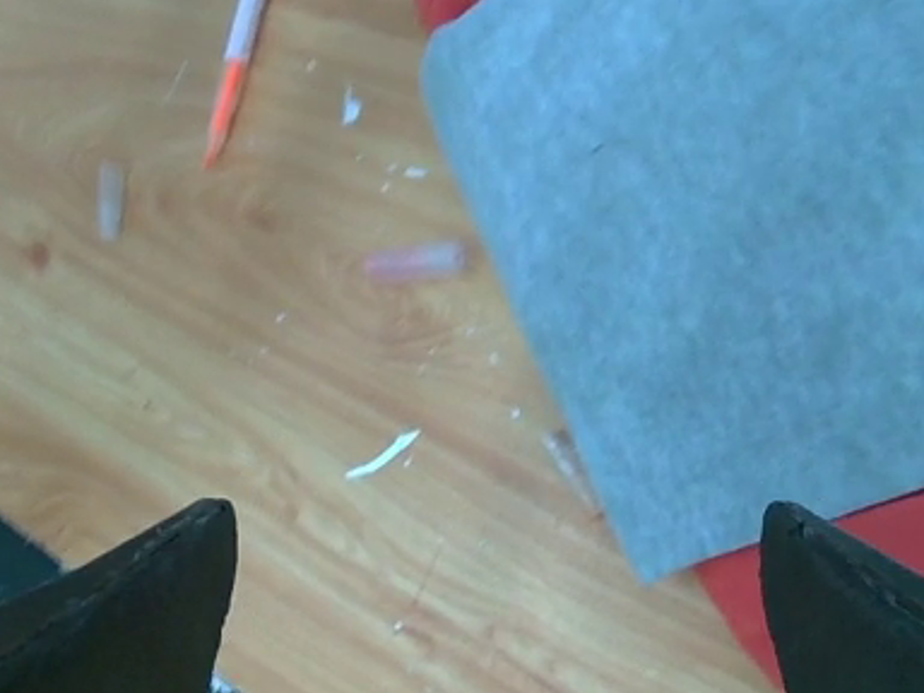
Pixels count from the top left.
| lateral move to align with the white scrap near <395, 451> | left 3 centimeters |
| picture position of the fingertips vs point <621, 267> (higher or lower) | lower |
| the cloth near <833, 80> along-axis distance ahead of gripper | 15 centimeters |
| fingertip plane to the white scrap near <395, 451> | 13 centimeters |
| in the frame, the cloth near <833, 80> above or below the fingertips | above |
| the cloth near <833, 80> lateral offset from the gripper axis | right 10 centimeters |
